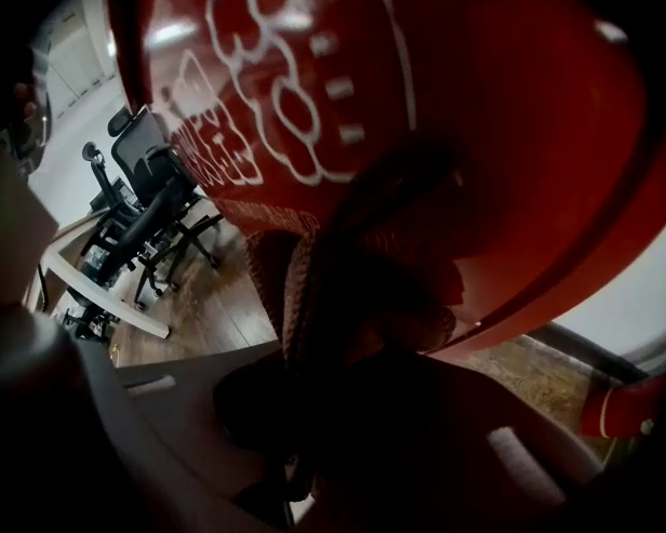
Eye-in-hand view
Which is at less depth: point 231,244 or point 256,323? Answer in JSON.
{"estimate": "point 256,323"}
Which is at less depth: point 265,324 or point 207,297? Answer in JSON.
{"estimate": "point 265,324"}
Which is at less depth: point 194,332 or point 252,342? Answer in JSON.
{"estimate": "point 252,342"}
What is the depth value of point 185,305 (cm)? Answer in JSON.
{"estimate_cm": 65.7}
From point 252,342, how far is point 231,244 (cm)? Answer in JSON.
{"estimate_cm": 56.9}
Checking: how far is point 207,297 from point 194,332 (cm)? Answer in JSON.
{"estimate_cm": 16.7}
